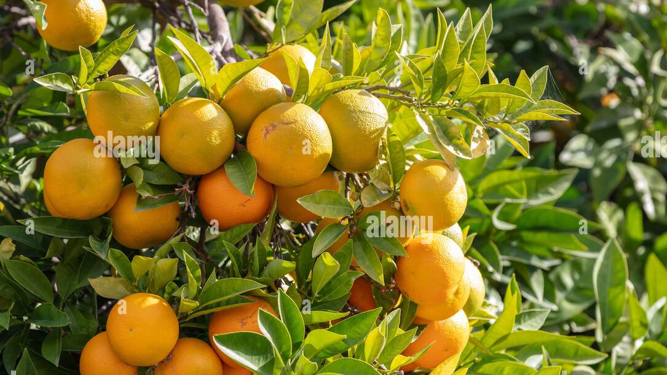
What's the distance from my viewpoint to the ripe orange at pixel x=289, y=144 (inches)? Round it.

41

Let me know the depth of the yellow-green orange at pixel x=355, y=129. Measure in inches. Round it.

42

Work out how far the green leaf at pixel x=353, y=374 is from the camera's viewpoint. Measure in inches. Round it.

40

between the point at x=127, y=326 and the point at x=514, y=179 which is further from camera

point at x=514, y=179

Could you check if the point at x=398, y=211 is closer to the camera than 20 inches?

No.

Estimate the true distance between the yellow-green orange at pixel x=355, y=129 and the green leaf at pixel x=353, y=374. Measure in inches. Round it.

9

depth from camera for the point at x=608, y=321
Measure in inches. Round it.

56

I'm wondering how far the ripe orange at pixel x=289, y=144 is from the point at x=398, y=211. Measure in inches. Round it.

5

